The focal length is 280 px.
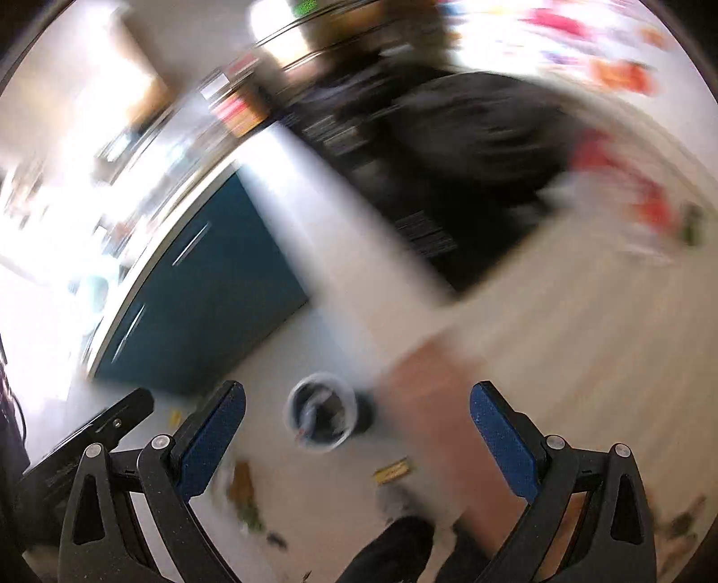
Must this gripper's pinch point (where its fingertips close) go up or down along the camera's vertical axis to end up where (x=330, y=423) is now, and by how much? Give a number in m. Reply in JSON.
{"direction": "down", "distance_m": 0.410}

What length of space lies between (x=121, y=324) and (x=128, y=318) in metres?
0.048

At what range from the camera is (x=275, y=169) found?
0.524 metres

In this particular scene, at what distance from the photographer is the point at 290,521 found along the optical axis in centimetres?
98.5

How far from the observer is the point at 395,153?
385 mm

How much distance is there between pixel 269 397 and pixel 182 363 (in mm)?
463

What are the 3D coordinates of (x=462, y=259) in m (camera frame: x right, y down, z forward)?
(0.114, -0.049, 0.285)

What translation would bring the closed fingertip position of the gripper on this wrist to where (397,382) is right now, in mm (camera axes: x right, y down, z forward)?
(39, 41, 141)

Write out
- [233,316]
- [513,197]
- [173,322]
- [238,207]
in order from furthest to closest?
1. [233,316]
2. [173,322]
3. [238,207]
4. [513,197]

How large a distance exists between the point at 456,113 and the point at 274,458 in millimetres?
1404

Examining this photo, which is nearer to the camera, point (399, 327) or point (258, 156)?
point (399, 327)

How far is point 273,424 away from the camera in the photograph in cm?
120.7

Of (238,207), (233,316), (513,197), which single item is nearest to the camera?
(513,197)

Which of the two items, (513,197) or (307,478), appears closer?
(513,197)

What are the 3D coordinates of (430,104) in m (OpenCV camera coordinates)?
(0.108, -0.299, 0.328)

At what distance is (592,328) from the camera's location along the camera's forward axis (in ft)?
0.653

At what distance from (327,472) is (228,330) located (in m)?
0.754

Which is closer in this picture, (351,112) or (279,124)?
(351,112)

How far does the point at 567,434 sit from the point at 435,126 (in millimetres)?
404

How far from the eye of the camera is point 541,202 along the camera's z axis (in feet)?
0.863

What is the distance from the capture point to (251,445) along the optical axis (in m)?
1.212

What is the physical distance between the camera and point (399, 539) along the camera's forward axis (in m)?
0.595

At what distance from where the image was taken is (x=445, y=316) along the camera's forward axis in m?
0.273

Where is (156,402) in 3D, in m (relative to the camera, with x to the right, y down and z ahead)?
(-1.075, 0.521, 1.144)

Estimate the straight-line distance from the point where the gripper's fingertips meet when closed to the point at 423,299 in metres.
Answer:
0.180

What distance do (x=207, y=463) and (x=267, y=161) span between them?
639 mm

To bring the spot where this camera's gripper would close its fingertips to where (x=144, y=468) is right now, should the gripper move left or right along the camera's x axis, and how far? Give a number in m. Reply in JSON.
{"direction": "left", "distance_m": 0.060}
